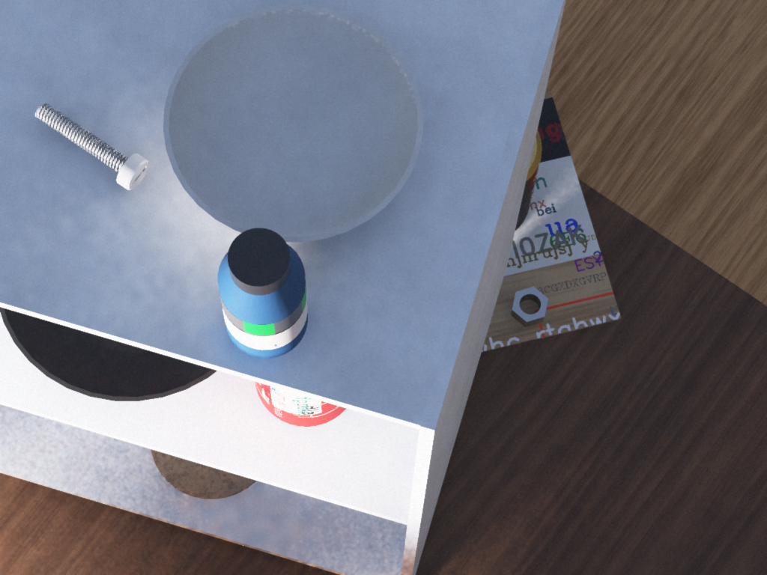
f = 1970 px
[request] Would you say the bowl at (293, 122) sits under 2 meters away from the camera? Answer yes or no.
[reply] yes
[request] Is the bolt at (96, 147) nearer the camera than the spot at (96, 466) is? Answer yes or no.
[reply] yes
[request] What's farther from the viewpoint: the bottle at (263, 293) or the nut at (532, 296)? Answer in a sentence.
[reply] My answer is the nut.
[request] Tell me whether the spot at (79, 311) is closer to the camera than the spot at (717, 197). Answer yes or no.
[reply] yes
[request] farther from camera: the spot at (222, 394) or the spot at (116, 70)? Answer in a sentence.
[reply] The spot at (222, 394), it's more distant.
[request] Estimate the distance from the camera to the spot at (750, 21). Tell me briefly.
[reply] Looks like 2.31 meters.
[request] Find the depth of the spot at (159, 510). Tell me briefly.
[reply] About 1.46 meters.
